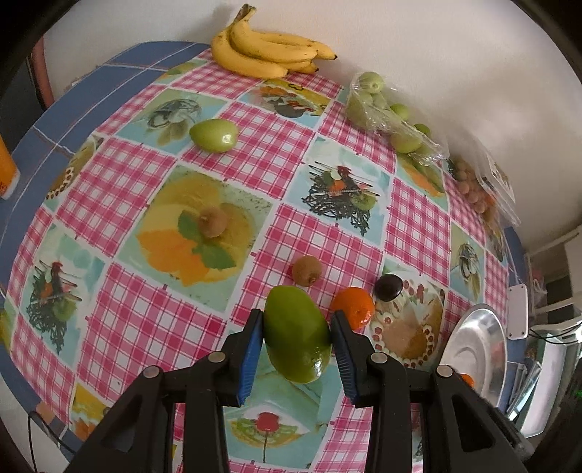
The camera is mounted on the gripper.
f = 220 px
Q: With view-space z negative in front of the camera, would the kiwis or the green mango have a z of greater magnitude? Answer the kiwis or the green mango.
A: the kiwis
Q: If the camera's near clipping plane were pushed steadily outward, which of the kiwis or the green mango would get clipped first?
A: the green mango
